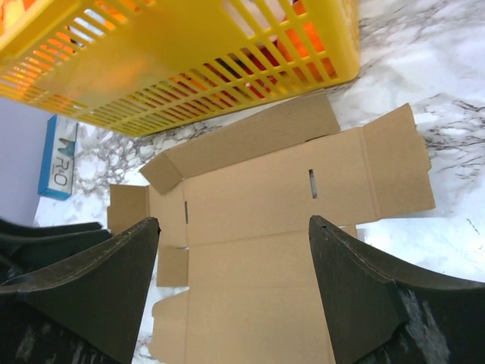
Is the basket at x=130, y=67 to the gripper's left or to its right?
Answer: Left.
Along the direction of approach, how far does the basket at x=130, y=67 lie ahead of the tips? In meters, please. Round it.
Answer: 0.20 meters.
